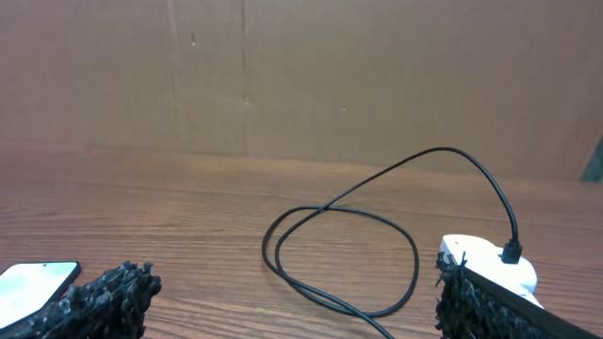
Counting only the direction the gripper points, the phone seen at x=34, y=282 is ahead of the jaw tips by 6.5 inches.
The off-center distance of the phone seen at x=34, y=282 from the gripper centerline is 10.9 inches left.
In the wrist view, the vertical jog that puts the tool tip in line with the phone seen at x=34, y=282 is 6.7 inches down.
